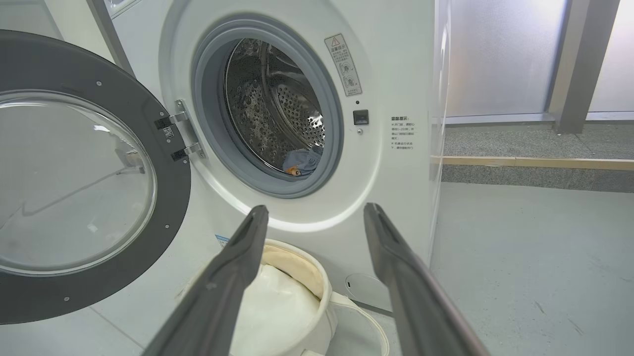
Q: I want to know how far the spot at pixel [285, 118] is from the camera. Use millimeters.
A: Roughly 861 millimeters
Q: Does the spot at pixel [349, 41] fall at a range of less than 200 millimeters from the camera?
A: Nope
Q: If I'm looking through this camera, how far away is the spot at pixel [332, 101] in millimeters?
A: Roughly 383 millimeters
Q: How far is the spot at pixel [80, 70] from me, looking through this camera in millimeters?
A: Roughly 397 millimeters
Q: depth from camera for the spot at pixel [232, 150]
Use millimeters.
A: Roughly 589 millimeters
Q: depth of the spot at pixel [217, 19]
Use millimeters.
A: Roughly 405 millimeters
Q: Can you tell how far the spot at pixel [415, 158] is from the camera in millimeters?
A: Roughly 353 millimeters
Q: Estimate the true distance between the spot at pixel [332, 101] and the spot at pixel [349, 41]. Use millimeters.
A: Roughly 88 millimeters
